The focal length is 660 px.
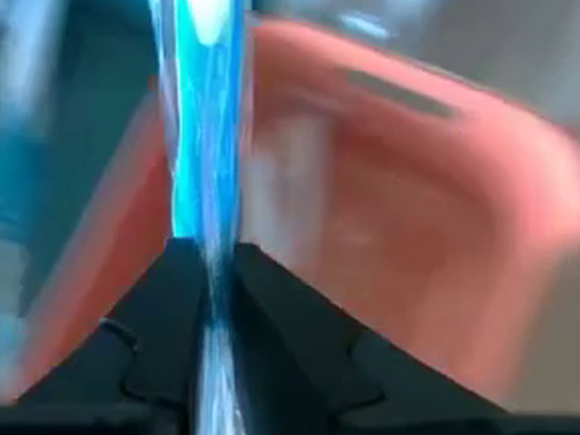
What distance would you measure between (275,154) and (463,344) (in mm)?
103

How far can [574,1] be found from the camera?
0.33m

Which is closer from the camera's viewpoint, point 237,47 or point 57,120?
point 237,47

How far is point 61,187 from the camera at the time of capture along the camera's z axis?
0.30 metres

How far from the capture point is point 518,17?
327 millimetres

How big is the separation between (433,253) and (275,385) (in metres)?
0.23

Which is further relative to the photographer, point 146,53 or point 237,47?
point 146,53

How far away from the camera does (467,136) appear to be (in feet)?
0.84

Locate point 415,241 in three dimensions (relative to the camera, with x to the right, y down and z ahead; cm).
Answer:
(5.1, 1.0, 29.5)

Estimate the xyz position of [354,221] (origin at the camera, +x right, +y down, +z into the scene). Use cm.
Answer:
(2.6, 0.1, 29.4)

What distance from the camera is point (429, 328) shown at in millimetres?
286

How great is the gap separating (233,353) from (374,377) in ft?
0.11

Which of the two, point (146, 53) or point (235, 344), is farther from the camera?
point (146, 53)

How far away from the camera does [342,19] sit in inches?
9.70

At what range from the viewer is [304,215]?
279 mm

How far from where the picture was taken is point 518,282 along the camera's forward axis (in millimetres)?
255

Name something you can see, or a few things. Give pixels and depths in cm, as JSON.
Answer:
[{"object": "blue-and-white toothbrush", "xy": [199, 65], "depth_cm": 10.9}, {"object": "handle", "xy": [192, 223], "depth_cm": 10.6}]

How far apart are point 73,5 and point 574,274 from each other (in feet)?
0.83
